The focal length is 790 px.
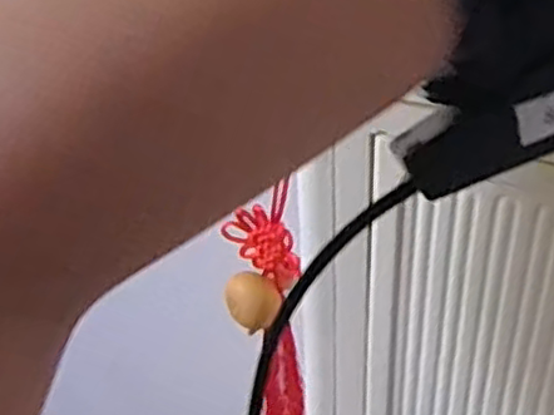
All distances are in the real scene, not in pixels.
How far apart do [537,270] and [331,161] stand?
3.52 inches

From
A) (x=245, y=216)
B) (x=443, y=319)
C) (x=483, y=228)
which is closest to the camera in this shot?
(x=483, y=228)

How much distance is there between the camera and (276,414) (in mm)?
428

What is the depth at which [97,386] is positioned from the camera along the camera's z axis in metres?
1.22

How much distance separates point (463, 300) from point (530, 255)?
37mm

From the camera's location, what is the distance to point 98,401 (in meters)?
1.23

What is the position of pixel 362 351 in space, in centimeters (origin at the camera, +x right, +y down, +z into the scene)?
(3.9, 6.6, 35.4)

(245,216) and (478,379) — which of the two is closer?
(478,379)

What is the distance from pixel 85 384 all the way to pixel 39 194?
3.587ft

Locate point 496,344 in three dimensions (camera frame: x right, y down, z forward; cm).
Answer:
(9.2, 5.7, 32.0)

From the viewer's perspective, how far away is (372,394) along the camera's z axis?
366 millimetres

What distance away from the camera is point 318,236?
332 mm

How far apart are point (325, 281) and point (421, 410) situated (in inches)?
3.13

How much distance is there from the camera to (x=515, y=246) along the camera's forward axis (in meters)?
0.29

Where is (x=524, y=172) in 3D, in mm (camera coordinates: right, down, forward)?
(88, -12, 276)

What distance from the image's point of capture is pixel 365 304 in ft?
1.12

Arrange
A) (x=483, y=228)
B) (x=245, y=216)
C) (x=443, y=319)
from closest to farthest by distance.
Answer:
(x=483, y=228)
(x=443, y=319)
(x=245, y=216)

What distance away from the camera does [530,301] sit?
0.30 m

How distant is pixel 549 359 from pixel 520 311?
1.01 inches

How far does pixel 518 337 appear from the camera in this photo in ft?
1.03

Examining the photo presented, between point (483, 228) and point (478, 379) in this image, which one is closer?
point (483, 228)

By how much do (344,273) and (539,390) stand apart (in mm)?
97
